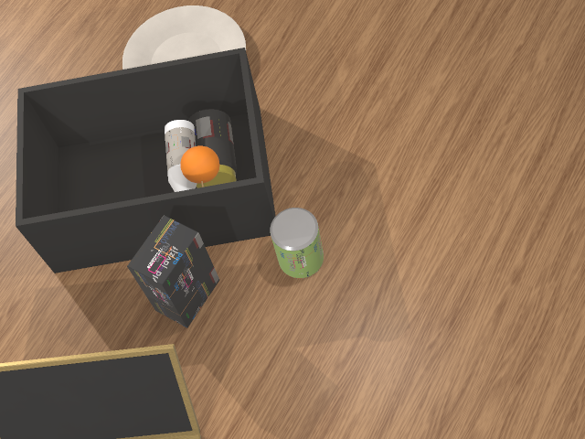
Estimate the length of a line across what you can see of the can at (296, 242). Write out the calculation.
Real span ≈ 6.9 cm
Edges: (275, 248), (320, 237)
Span in pixels = √((320 - 275)² + (248 - 237)²) = 46 px
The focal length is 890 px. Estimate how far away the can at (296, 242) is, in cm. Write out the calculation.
Distance from the camera = focal length · real span / span in pixels = 890 · 6.9 / 46 = 133.5 cm
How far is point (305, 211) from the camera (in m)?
1.367
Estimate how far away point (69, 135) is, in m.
1.582
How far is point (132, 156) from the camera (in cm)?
158.1
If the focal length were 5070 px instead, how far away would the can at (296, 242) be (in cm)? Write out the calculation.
Distance from the camera = focal length · real span / span in pixels = 5070 · 6.9 / 46 = 760.5 cm
